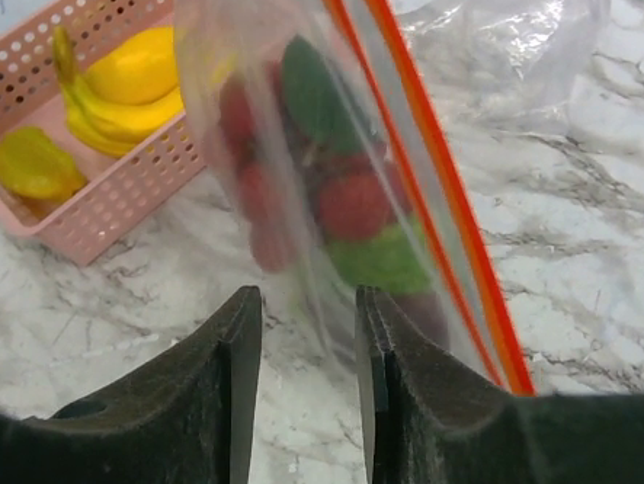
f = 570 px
closer to viewer the yellow banana at [135, 77] vs point [153, 5] = the yellow banana at [135, 77]
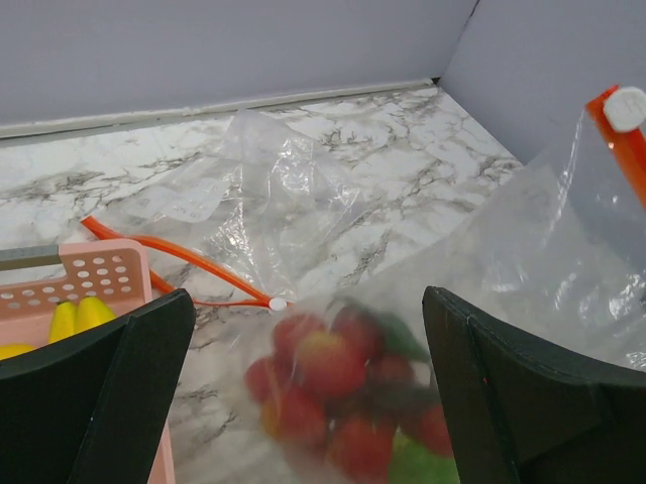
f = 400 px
closer to viewer point [36, 269] vs point [382, 203] = point [36, 269]
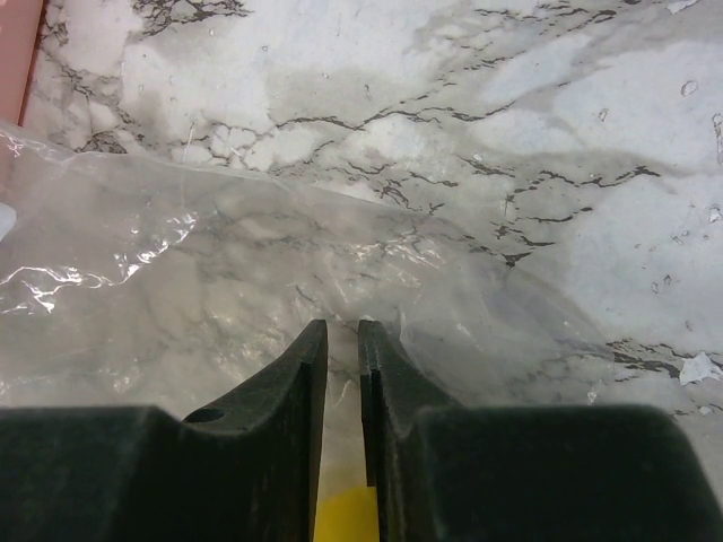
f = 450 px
closer to viewer the open zip-top bag at [170, 260] vs point [57, 225] = the open zip-top bag at [170, 260]
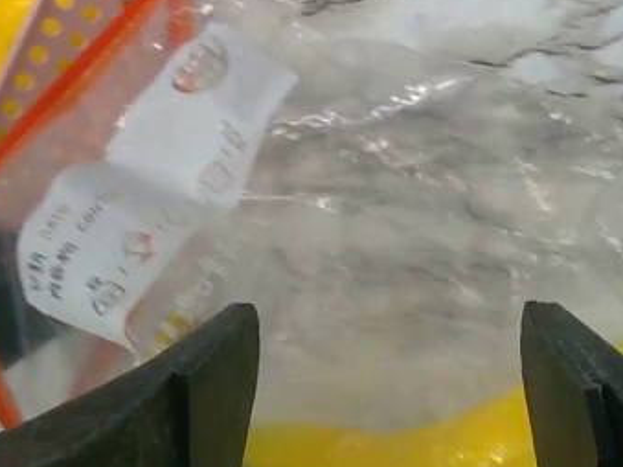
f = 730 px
closer to viewer point [127, 72] vs point [215, 366] = point [215, 366]
